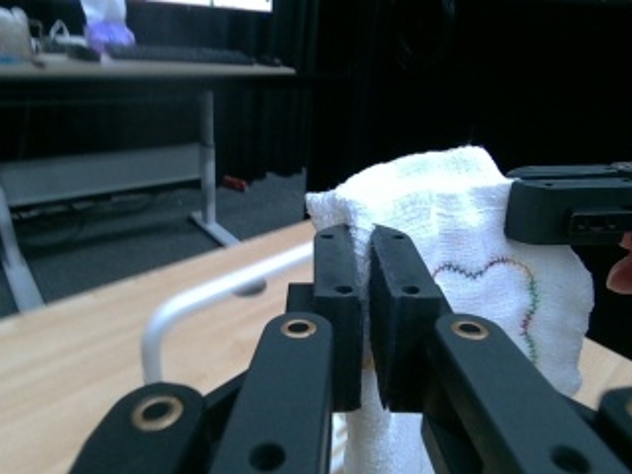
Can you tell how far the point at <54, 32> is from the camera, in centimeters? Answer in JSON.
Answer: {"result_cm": 126.8}
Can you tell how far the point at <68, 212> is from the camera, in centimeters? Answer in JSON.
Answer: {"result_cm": 192.2}
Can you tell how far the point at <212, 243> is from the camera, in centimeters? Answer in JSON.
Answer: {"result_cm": 182.2}
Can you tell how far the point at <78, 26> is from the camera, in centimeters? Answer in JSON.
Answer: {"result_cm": 144.9}
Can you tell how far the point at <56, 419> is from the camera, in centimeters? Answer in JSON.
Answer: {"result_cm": 32.9}
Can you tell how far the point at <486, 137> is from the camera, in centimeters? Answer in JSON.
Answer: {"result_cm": 131.9}
